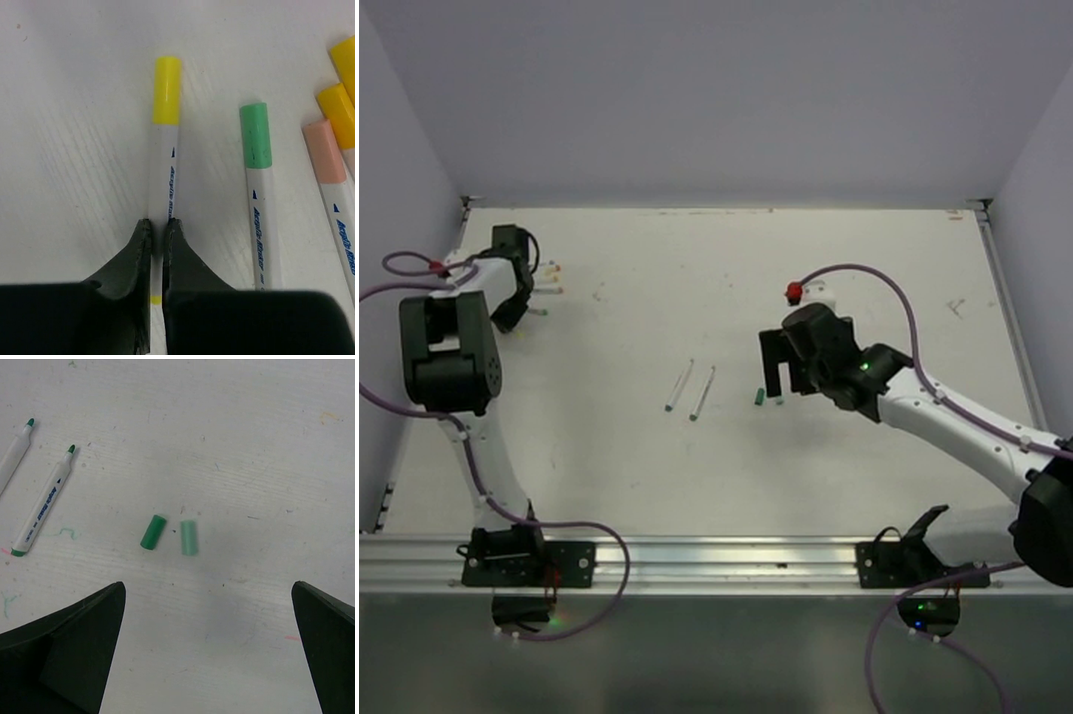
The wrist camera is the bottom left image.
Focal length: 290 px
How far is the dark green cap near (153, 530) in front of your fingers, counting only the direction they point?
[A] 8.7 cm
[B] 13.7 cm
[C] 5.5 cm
[A] 8.7 cm
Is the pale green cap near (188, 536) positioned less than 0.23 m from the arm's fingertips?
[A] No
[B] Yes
[B] Yes
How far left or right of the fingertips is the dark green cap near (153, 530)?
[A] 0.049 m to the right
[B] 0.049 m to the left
[B] 0.049 m to the left
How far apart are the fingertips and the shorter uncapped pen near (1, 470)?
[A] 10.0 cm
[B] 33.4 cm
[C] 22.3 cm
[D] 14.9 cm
[C] 22.3 cm
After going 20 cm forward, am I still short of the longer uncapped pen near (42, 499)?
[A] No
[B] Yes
[A] No
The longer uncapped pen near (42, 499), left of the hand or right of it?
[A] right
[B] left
[B] left
